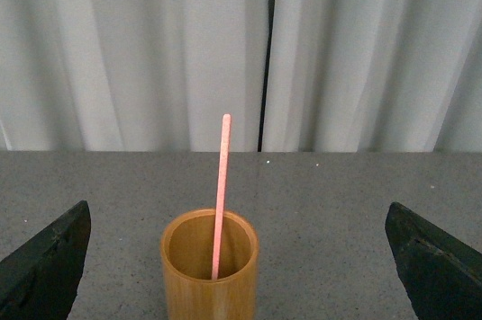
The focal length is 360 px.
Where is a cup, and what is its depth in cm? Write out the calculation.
Pixel: (208, 311)
Edges: (164, 275), (256, 275)
Span in pixels = 256 - 164 = 92 px
True span: about 7.1 cm
Depth = focal length * true span / span in pixels = 360 * 7.1 / 92 = 27.8 cm
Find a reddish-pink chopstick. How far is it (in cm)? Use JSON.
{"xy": [226, 121], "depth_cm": 31.0}
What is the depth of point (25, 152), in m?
0.661
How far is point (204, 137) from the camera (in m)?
0.650
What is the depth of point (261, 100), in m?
0.618
